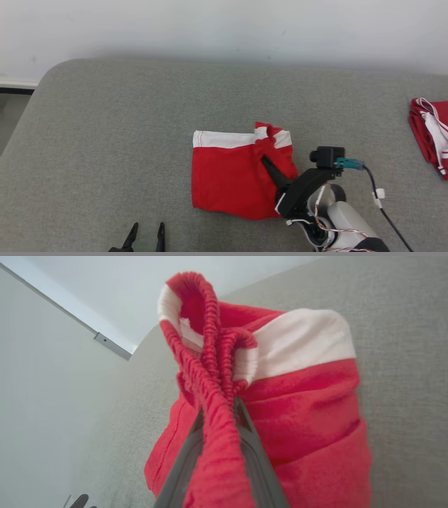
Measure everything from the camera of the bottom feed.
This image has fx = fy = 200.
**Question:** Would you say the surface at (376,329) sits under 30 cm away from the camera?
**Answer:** Yes

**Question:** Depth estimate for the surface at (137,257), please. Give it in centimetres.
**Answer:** Approximately 60.2 cm

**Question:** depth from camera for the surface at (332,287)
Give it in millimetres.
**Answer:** Approximately 239 mm

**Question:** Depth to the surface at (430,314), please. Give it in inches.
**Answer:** Approximately 5.6 in

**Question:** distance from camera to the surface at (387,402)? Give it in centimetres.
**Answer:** Approximately 12.7 cm

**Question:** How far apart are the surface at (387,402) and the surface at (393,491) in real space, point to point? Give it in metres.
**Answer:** Approximately 0.057 m

